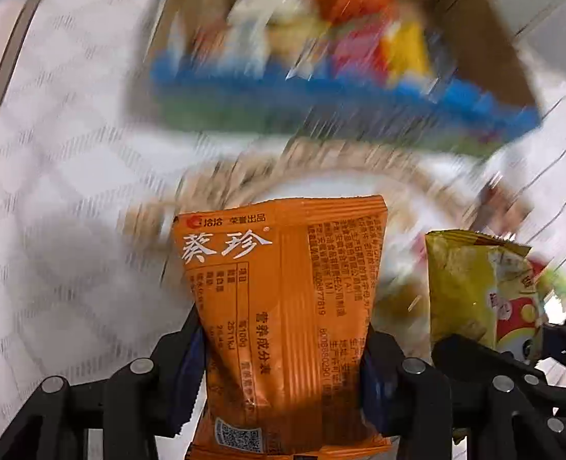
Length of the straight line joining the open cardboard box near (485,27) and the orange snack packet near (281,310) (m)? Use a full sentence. The estimated distance from the orange snack packet near (281,310) to the open cardboard box near (485,27) is 0.368m.
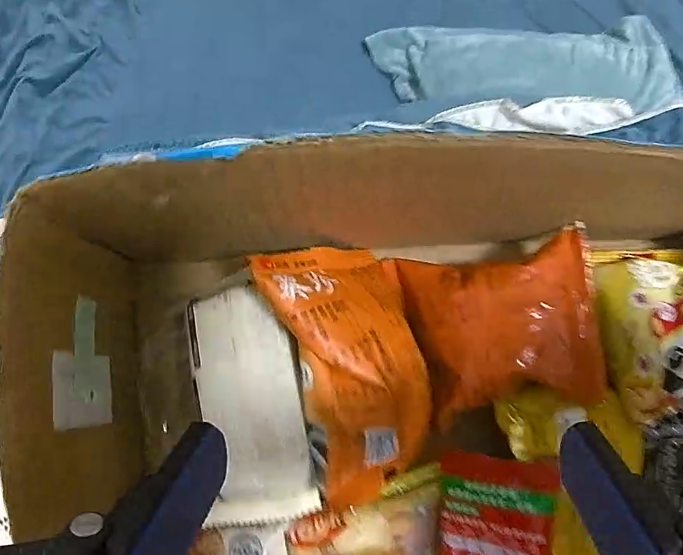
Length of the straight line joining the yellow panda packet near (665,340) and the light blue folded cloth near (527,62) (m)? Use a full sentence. The estimated distance from the light blue folded cloth near (527,62) to the yellow panda packet near (665,340) is 0.489m.
